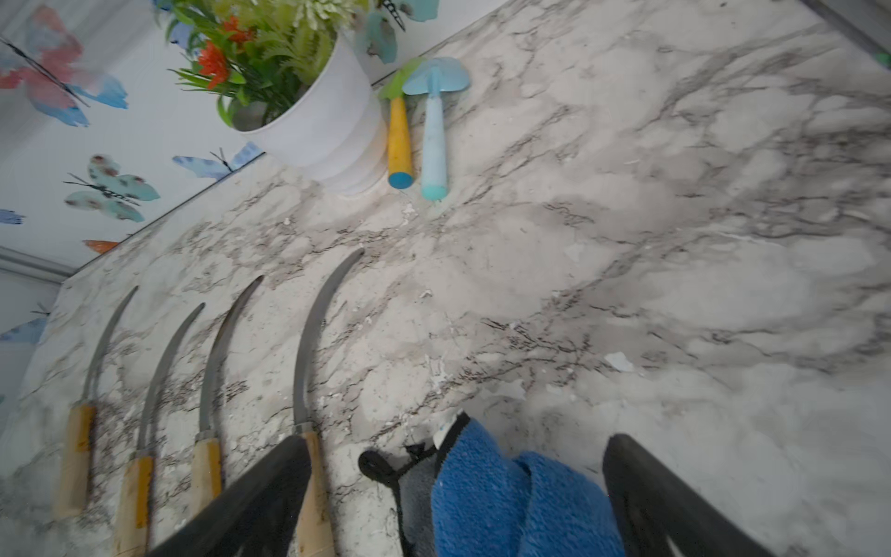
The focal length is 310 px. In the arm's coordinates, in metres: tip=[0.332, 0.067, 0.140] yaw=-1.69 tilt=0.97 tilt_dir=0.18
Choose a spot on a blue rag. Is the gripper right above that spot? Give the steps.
Blue rag: pixel (521, 507)
Where the gripper would land: (534, 448)
Gap right in the picture ~ 0.001 m
Gap up in the picture ~ -0.022 m
Picture right, in the arm's axes = (cos(yaw), sin(yaw)) = (cos(-1.69), sin(-1.69)) = (-0.119, -0.993)
Picture up, in the arm's axes = (-sin(yaw), cos(yaw)) = (0.993, -0.119)
Move = gap right * picture right + gap up * picture up = 0.001 * (-0.119, -0.993) + (-0.022) * (0.993, -0.119) = (-0.022, 0.002) m
New position = tip + move = (0.332, 0.067) + (-0.022, 0.002) = (0.310, 0.069) m
Length of the move = sqrt((-0.022)**2 + 0.002**2) = 0.022 m
Lined up (within 0.02 m)? 0.022 >= 0.02, so no
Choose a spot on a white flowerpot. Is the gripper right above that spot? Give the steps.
White flowerpot: pixel (326, 138)
Where the gripper would land: (534, 448)
Gap right in the picture ~ -0.140 m
Gap up in the picture ~ 0.224 m
Picture right, in the arm's axes = (cos(yaw), sin(yaw)) = (cos(-1.69), sin(-1.69)) = (-0.119, -0.993)
Picture up, in the arm's axes = (-sin(yaw), cos(yaw)) = (0.993, -0.119)
Move = gap right * picture right + gap up * picture up = -0.140 * (-0.119, -0.993) + 0.224 * (0.993, -0.119) = (0.239, 0.112) m
New position = tip + move = (0.332, 0.067) + (0.239, 0.112) = (0.571, 0.179) m
Length of the move = sqrt(0.239**2 + 0.112**2) = 0.264 m
Lined up (within 0.02 m)? 0.264 >= 0.02, so no
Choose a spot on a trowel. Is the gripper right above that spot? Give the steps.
Trowel: pixel (391, 93)
Where the gripper would land: (534, 448)
Gap right in the picture ~ -0.120 m
Gap up in the picture ~ 0.337 m
Picture right, in the arm's axes = (cos(yaw), sin(yaw)) = (cos(-1.69), sin(-1.69)) = (-0.119, -0.993)
Picture up, in the arm's axes = (-sin(yaw), cos(yaw)) = (0.993, -0.119)
Move = gap right * picture right + gap up * picture up = -0.120 * (-0.119, -0.993) + 0.337 * (0.993, -0.119) = (0.349, 0.079) m
New position = tip + move = (0.332, 0.067) + (0.349, 0.079) = (0.681, 0.146) m
Length of the move = sqrt(0.349**2 + 0.079**2) = 0.358 m
Lined up (within 0.02 m)? 0.358 >= 0.02, so no
